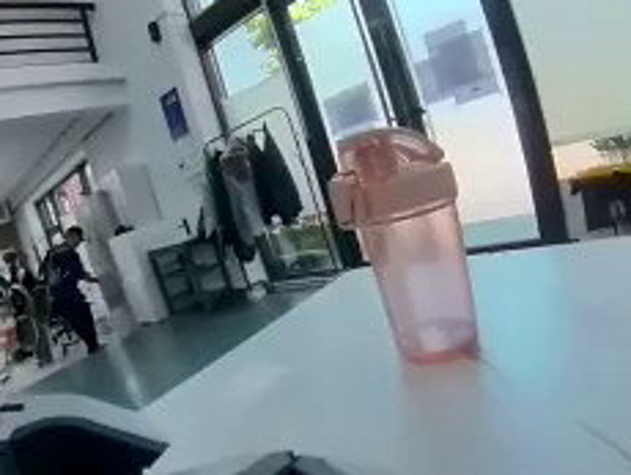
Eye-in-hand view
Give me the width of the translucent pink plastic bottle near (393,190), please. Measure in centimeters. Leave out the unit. 7
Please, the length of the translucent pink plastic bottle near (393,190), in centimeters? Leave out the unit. 17
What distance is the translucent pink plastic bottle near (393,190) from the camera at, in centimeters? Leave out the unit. 27
